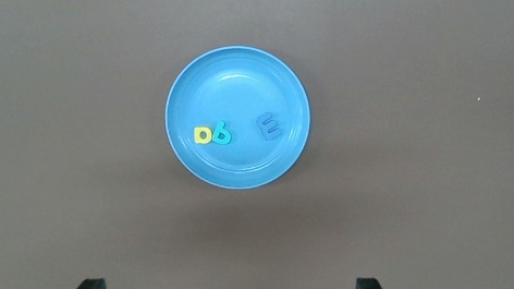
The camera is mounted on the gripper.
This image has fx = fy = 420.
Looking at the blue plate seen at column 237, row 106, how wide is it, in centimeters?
roughly 19.6 cm
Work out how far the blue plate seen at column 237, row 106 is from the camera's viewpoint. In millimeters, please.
Its depth is about 593 mm.
